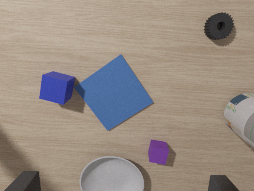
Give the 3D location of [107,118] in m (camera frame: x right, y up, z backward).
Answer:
(-0.037, -0.042, -0.339)

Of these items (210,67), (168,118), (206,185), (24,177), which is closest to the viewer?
(24,177)

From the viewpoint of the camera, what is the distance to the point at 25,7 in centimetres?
29.6

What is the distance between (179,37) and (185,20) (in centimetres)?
2.8

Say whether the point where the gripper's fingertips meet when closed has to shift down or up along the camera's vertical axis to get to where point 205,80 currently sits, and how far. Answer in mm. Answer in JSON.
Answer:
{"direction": "up", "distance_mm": 79}

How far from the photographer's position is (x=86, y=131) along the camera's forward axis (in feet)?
1.16

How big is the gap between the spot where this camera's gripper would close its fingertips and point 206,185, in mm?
352

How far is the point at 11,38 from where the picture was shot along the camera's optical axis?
310mm

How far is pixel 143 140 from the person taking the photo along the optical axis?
0.35m

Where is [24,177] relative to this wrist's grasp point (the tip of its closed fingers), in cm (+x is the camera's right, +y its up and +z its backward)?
(-5.1, 1.1, 0.8)

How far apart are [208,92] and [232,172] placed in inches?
7.15

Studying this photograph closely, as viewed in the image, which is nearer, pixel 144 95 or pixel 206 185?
pixel 144 95

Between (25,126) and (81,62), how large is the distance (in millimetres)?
171

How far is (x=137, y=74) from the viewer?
1.050 feet

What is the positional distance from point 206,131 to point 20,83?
1.179 ft

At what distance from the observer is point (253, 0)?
28.3 centimetres

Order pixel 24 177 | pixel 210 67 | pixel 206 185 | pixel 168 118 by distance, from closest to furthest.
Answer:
pixel 24 177, pixel 210 67, pixel 168 118, pixel 206 185

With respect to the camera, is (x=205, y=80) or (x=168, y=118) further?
(x=168, y=118)

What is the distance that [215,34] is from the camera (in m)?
0.28

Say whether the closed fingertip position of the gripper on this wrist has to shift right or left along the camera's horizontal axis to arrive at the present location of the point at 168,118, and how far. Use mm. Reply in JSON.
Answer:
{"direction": "right", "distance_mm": 80}

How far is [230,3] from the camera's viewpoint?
0.28m

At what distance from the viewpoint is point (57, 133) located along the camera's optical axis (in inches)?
14.03

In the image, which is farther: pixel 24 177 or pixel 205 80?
pixel 205 80

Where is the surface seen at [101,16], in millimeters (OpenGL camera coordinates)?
(-42, 128, -296)

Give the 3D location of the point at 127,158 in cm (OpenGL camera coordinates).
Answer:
(0.0, -12.7, -36.7)

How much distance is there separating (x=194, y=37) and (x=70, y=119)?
26.8 centimetres

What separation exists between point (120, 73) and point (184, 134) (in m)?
0.17
